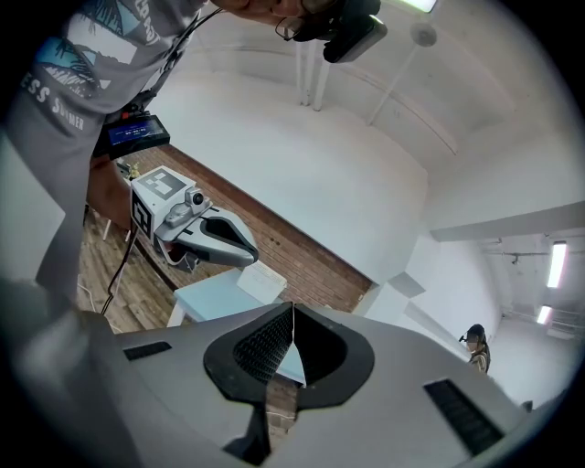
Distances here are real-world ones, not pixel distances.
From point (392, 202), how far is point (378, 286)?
0.877 meters

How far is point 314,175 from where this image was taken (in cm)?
124.9

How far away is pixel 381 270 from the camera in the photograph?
1203 millimetres

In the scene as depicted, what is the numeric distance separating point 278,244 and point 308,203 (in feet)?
1.610

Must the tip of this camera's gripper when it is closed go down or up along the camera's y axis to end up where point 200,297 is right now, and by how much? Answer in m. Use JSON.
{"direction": "down", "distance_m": 0.258}

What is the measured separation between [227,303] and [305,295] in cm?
81.8

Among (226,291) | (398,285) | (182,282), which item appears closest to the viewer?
(226,291)

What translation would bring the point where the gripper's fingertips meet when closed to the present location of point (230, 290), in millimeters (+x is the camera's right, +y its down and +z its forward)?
(-423, 313, 762)

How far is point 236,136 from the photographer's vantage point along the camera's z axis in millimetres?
1272

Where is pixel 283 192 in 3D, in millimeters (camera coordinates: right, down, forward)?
(-87, -412, 1235)

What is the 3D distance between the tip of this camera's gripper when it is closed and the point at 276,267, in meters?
1.260

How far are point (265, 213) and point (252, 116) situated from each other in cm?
120.8

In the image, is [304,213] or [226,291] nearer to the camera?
[226,291]

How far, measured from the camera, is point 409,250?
105.4 cm

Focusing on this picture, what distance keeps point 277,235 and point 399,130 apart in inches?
74.65

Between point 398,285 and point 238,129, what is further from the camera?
point 238,129

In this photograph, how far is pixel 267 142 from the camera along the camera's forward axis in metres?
1.268

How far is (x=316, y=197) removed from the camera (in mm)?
1235

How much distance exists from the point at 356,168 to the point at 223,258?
1513 millimetres

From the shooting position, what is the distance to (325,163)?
4.132ft

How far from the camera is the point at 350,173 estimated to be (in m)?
1.257

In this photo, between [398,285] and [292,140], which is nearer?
[398,285]

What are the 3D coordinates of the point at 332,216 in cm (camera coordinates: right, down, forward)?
(35.7, -19.1, 122.7)

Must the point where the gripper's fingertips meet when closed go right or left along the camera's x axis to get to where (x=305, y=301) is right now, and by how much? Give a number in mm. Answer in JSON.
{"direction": "right", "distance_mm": 133}

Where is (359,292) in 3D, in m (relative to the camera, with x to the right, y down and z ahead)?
(0.701, 0.581, 1.319)

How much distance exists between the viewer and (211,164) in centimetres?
125.0

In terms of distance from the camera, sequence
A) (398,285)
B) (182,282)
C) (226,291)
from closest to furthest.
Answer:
(226,291), (398,285), (182,282)
